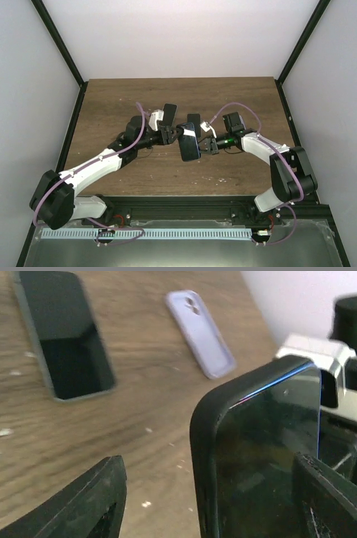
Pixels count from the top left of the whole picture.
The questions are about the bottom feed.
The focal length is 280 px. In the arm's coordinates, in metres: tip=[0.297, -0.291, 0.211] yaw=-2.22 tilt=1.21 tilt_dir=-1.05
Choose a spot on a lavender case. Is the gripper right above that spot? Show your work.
Lavender case: at (201, 334)
Where the gripper would land: (208, 472)
Error right in the image ≈ 0.173 m, ignoring height (the point only appears left of the landing spot because of the viewpoint)
Error up in the image ≈ 0.287 m
Image right, in the arm's axes = (cos(yaw), sin(yaw)) = (cos(-2.22), sin(-2.22)) = (-0.605, -0.797)
Image up, in the arm's axes = (-sin(yaw), cos(yaw)) = (0.797, -0.605)
Move = error right × image right + error up × image up = 0.173 × (-0.605, -0.797) + 0.287 × (0.797, -0.605) = (0.124, -0.312) m
Target = tip + move = (0.297, -0.291) + (0.124, -0.312) = (0.421, -0.603) m
Length of the move = √(0.124² + (-0.312)²) = 0.336 m
Lined up (within 0.02 m)? 0.336 ≥ 0.02, so no
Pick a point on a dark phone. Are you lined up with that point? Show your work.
Dark phone: at (63, 331)
Where the gripper would land: (208, 472)
Error right in the image ≈ -0.021 m
Error up in the image ≈ 0.171 m
Image right, in the arm's axes = (cos(yaw), sin(yaw)) = (cos(-2.22), sin(-2.22)) = (-0.605, -0.797)
Image up, in the arm's axes = (-sin(yaw), cos(yaw)) = (0.797, -0.605)
Move = error right × image right + error up × image up = -0.021 × (-0.605, -0.797) + 0.171 × (0.797, -0.605) = (0.149, -0.087) m
Target = tip + move = (0.297, -0.291) + (0.149, -0.087) = (0.446, -0.378) m
Length of the move = √(0.149² + (-0.087)²) = 0.173 m
Lined up (within 0.02 m)? 0.173 ≥ 0.02, so no
